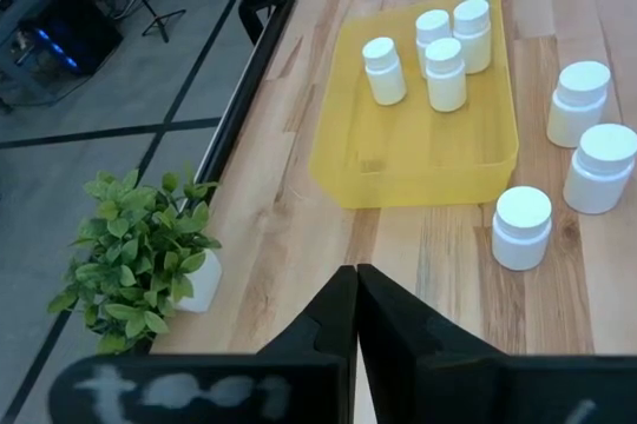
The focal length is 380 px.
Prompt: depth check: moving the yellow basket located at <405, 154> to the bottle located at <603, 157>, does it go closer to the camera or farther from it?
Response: closer

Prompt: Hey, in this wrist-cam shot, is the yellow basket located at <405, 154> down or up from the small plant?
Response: up

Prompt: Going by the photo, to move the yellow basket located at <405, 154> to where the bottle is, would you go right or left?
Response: right

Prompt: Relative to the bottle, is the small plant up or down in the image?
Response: down

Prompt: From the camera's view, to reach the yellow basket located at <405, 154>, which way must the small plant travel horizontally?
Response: right

